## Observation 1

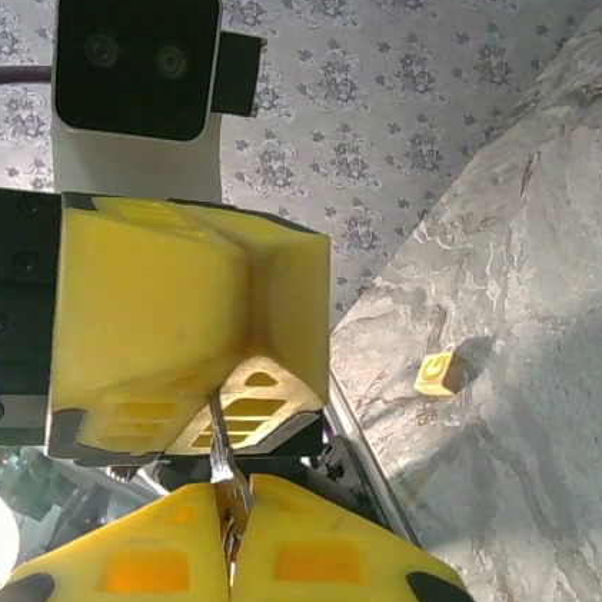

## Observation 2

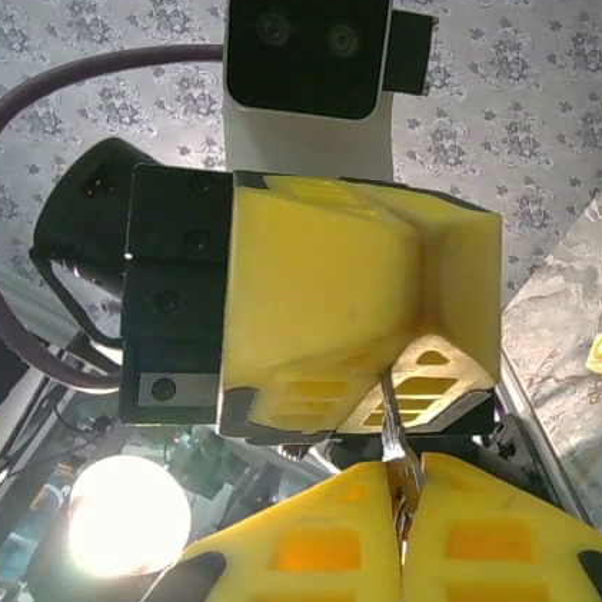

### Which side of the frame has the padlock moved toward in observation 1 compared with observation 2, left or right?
left

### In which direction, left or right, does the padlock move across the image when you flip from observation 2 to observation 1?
left

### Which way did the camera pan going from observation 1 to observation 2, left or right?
left

